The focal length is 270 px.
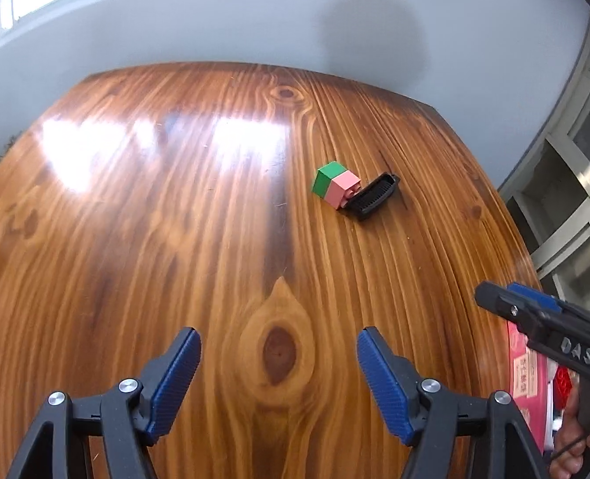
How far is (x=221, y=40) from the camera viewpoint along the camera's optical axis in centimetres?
55.0

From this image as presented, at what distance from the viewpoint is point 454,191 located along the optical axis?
386 millimetres

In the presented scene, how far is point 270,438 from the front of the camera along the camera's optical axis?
0.153m

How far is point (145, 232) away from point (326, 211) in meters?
0.188

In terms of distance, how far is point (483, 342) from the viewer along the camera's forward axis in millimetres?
232

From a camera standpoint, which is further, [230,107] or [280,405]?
[230,107]

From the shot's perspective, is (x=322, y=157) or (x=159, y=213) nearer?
(x=159, y=213)

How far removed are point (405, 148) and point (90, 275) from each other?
1.580ft

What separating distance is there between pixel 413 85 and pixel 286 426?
2.835 feet

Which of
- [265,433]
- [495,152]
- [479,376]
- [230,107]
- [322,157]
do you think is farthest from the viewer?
[495,152]

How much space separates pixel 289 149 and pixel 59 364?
13.95 inches

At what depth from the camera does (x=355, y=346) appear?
8.19 inches

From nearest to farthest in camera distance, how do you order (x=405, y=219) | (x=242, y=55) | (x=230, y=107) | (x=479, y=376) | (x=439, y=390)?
(x=439, y=390) < (x=479, y=376) < (x=405, y=219) < (x=230, y=107) < (x=242, y=55)

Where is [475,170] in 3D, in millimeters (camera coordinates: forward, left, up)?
(467, -382, 153)

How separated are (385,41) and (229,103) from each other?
1.643 feet

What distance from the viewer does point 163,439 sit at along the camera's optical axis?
0.135 meters

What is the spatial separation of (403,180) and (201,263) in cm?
29.5

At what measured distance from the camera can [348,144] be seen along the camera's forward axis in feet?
1.267

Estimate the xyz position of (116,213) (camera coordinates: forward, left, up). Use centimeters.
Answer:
(23.7, 18.5, 3.1)

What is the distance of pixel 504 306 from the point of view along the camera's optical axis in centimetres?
13.1

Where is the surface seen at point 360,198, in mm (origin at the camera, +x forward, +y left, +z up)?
(297, -74, 46)

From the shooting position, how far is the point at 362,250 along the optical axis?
26.9cm

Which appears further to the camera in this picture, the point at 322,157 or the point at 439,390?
the point at 322,157
